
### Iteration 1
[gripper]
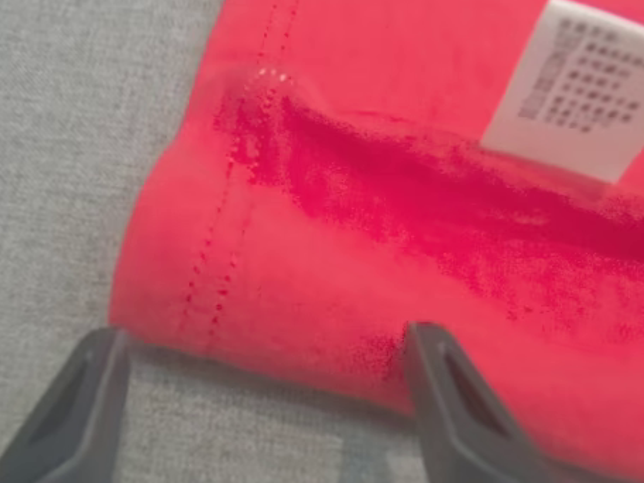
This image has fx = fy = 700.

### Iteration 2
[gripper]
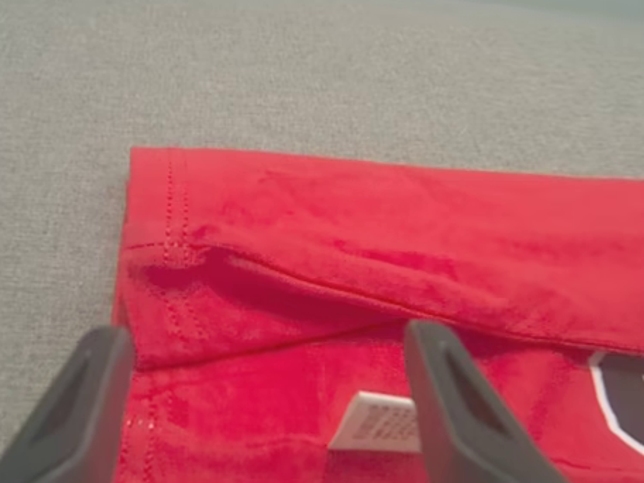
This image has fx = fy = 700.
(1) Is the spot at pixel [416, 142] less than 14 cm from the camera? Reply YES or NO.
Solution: NO.
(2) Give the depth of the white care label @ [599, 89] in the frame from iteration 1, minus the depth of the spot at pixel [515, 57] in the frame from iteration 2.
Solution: -25.9 cm.
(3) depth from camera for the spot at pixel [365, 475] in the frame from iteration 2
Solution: Around 16.2 cm.
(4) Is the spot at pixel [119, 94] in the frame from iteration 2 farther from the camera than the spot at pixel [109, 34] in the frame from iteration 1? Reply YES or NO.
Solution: YES.
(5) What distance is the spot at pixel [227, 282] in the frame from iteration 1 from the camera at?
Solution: Around 11.6 cm.
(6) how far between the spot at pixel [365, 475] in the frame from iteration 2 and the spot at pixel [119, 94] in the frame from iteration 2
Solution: Around 19.3 cm.
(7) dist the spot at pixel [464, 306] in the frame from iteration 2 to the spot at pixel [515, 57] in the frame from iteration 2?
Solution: Around 22.0 cm.
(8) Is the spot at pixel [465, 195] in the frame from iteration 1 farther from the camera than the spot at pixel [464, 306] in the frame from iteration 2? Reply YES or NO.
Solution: NO.
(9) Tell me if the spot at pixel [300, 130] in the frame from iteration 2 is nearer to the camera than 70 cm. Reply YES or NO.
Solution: YES.
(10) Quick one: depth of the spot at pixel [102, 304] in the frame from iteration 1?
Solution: Around 13.3 cm.
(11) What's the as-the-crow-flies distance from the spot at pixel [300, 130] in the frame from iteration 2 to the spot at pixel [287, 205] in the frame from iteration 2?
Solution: Around 6.9 cm.
